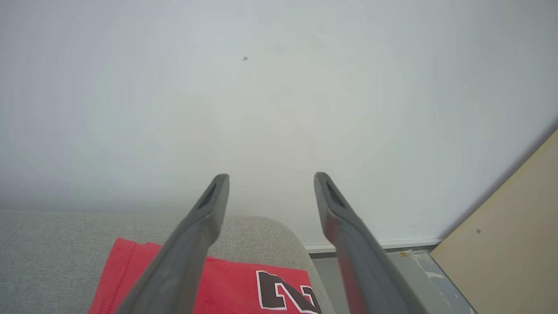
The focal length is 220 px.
Input: Of the two, the white wall near (279,87) and the pale wooden panel near (514,226), which one is farther back? Tell me briefly.
Output: It's the pale wooden panel.
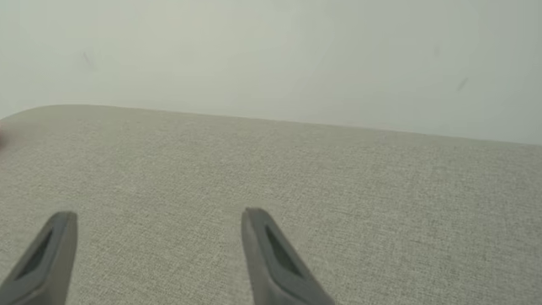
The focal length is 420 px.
Input: Of the two, the grey cushion near (350,213) and the point at (294,93), which one is farther back? Tell me briefly.
Output: It's the point at (294,93).
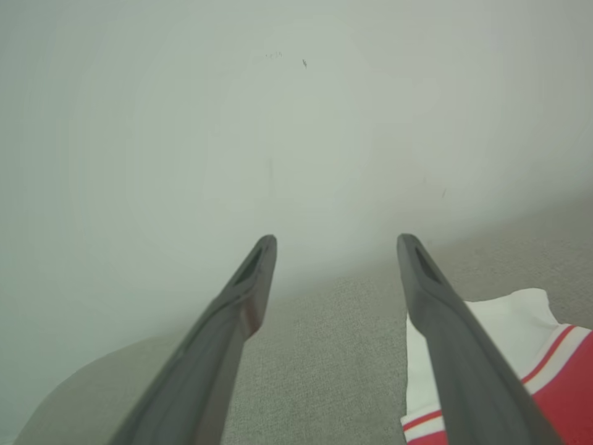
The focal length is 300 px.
Input: Of the two, the point at (545,266) and the sleeve near (512,321), which one is farther back? Tell me briefly.
Output: It's the point at (545,266).
